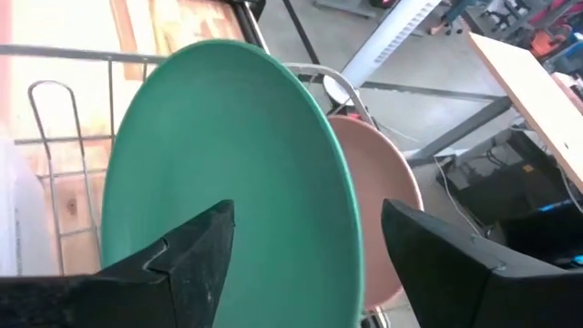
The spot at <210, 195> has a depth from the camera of 8.6 inches.
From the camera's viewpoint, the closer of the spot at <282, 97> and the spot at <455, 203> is the spot at <282, 97>.
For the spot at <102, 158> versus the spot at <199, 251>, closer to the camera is the spot at <199, 251>.
